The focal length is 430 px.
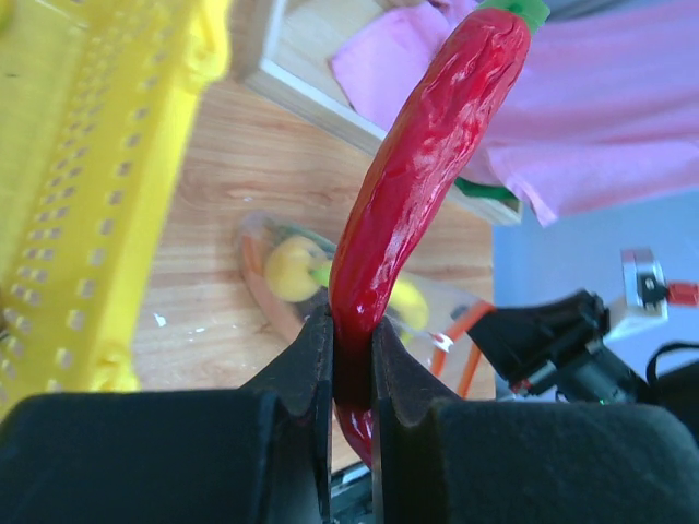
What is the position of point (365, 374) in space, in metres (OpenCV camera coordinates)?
(0.003, 0.033, 0.127)

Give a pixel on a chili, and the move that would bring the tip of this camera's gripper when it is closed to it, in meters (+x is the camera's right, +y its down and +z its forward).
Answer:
[426,164], offset (0.020, -0.046, -0.032)

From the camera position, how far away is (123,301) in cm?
18.4

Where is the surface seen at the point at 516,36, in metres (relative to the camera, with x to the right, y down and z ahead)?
(0.044, -0.063, 0.116)

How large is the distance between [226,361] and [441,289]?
0.390 metres

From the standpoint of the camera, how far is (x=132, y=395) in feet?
0.113

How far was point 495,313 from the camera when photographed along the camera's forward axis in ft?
1.317

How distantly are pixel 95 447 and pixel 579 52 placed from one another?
0.716 metres

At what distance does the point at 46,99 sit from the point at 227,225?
0.189 meters

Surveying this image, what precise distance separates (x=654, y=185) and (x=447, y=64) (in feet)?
1.333

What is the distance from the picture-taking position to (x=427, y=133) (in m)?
0.116

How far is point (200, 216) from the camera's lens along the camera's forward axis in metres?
0.443

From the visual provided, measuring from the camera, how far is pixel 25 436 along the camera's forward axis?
32mm

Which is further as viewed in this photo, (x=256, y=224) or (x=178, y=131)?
(x=256, y=224)

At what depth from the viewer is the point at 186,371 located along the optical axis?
1.421ft

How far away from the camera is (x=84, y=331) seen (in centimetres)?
19.0

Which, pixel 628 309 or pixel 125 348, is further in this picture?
pixel 628 309

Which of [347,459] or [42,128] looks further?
[347,459]
